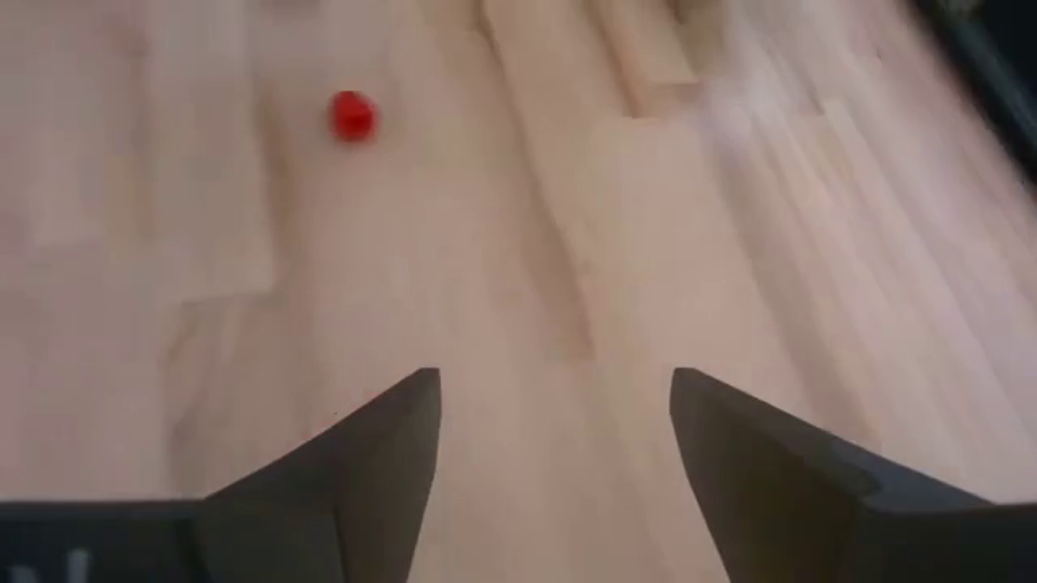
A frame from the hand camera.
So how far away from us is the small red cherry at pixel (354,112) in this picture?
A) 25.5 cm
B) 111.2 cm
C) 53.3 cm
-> A)
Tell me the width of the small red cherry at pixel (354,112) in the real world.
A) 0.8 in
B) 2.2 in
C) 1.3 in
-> A)
